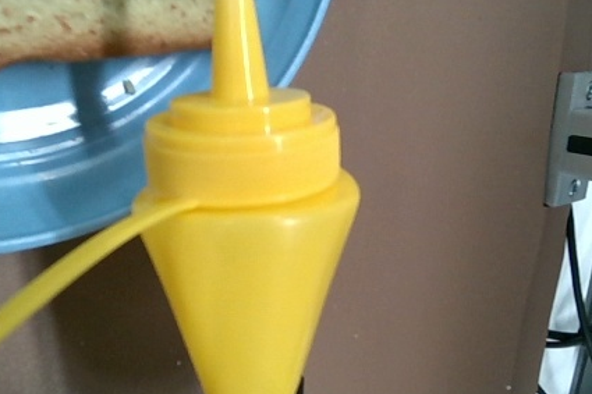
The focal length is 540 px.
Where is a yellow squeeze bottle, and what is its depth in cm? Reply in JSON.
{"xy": [244, 263], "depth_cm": 9.9}
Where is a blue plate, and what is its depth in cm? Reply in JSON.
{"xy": [16, 159], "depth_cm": 13.6}
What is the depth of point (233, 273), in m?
0.10
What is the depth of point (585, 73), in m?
0.32
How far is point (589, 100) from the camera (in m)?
0.32
